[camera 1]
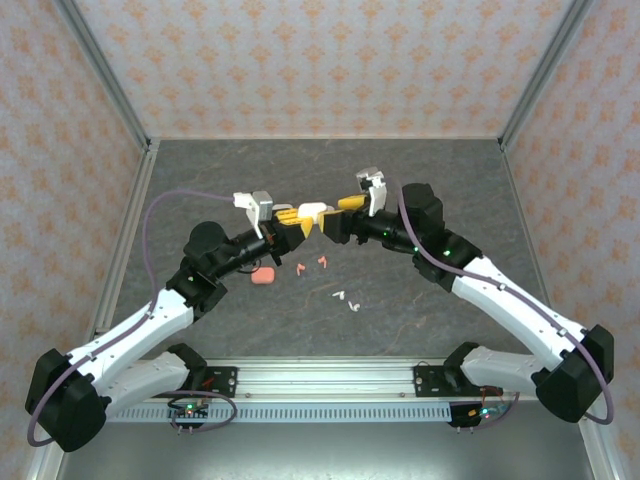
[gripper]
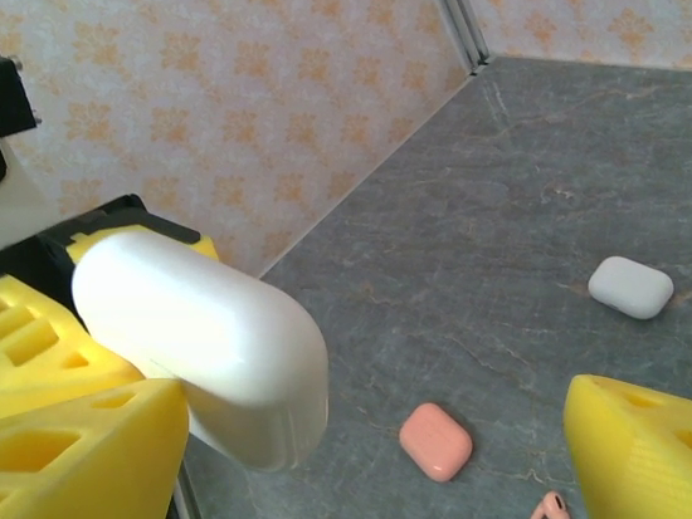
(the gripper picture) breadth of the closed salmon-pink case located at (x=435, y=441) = 0.057 metres
